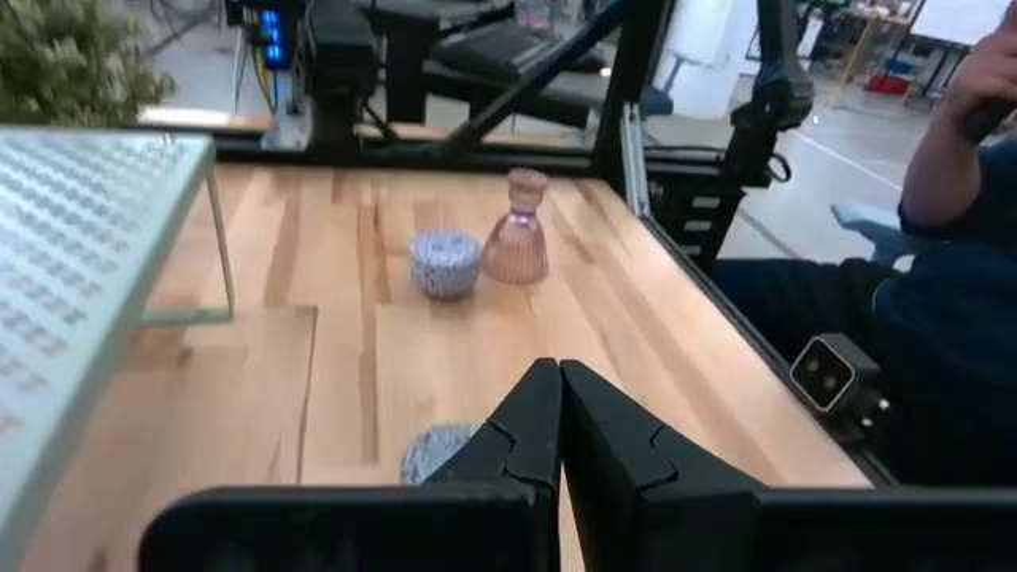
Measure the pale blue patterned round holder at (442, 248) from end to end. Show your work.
Physical span ≈ 5.7 cm
Endpoints: (410, 265), (479, 265)
Apparent span = 479 - 410 = 69 px
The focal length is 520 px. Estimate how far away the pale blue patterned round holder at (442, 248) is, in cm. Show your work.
Depth = focal length * physical span / apparent span = 520 * 5.7 / 69 = 43.0 cm
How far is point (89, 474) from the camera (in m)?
0.273
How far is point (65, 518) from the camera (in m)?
0.253
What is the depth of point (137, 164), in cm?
28.1
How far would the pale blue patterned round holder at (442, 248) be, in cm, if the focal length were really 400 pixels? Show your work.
Depth = focal length * physical span / apparent span = 400 * 5.7 / 69 = 33.0 cm
